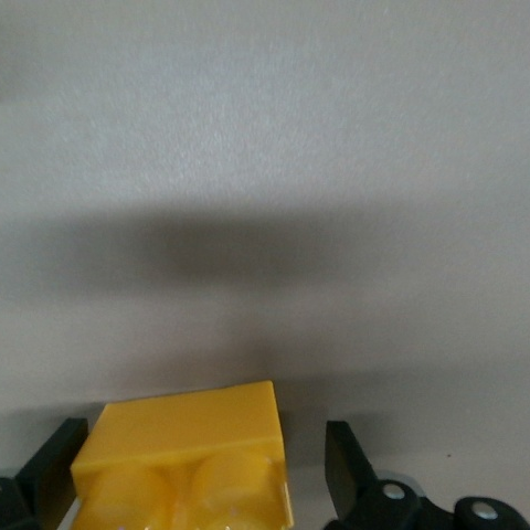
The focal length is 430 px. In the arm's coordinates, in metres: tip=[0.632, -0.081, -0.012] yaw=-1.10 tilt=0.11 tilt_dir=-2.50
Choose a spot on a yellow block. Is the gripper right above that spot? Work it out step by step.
Yellow block: pixel (183, 465)
Where the gripper would land: (208, 431)
Gap right in the image ≈ -0.006 m
Gap up in the image ≈ 0.012 m (measured parallel to the ground, though from here the point appears below the landing spot)
Image right, in the arm's axes = (cos(yaw), sin(yaw)) = (cos(-1.10), sin(-1.10)) = (0.454, -0.891)
Image up, in the arm's axes = (-sin(yaw), cos(yaw)) = (0.891, 0.454)
Move = gap right · image right + gap up · image up = -0.006 · (0.454, -0.891) + 0.012 · (0.891, 0.454) = (0.008, 0.011) m
Goal = tip + move = (0.632, -0.081) + (0.008, 0.011) = (0.640, -0.070) m
Length of the move = √(0.008² + 0.011²) = 0.014 m
Lined up (within 0.02 m)? 0.014 < 0.02, so yes
